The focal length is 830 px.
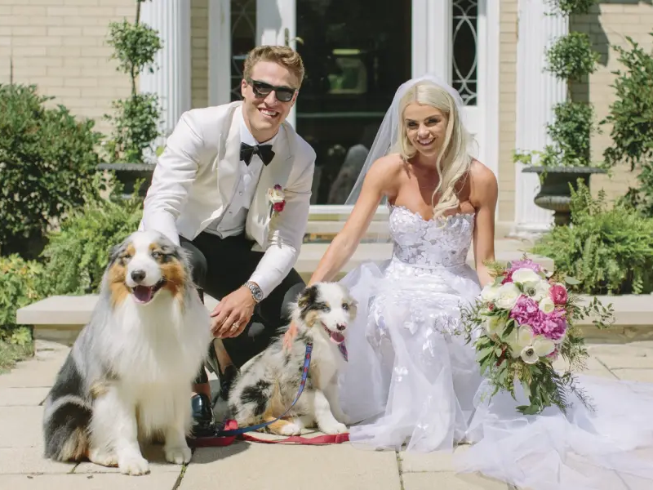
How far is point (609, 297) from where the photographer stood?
6259 mm

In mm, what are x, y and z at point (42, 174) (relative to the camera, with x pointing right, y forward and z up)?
(-2506, 7353, 624)

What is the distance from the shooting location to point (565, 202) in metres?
7.15

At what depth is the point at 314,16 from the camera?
8454 mm

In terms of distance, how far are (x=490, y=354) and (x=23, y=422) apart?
7.94ft

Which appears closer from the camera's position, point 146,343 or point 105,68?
point 146,343

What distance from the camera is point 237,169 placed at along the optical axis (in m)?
4.24

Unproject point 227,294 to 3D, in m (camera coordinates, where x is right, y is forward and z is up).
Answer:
(-0.55, 4.59, -0.27)

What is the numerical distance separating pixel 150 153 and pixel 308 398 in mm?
4217

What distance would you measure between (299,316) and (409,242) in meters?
0.85

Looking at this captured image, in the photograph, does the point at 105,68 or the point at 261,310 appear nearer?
the point at 261,310

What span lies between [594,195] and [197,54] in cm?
422

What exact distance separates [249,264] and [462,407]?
1340mm

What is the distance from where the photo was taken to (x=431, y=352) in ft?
13.2

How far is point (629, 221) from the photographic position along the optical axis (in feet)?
21.5

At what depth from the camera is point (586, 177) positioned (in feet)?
24.0

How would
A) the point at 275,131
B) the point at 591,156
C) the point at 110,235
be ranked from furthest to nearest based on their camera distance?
the point at 591,156, the point at 110,235, the point at 275,131

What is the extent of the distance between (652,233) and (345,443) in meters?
3.69

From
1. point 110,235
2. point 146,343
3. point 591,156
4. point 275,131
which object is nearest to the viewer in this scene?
point 146,343

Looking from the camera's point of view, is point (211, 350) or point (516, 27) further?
point (516, 27)

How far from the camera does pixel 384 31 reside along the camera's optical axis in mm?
8504

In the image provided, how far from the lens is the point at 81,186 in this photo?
7.44m

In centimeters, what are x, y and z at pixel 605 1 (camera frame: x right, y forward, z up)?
(279, 830, 244)
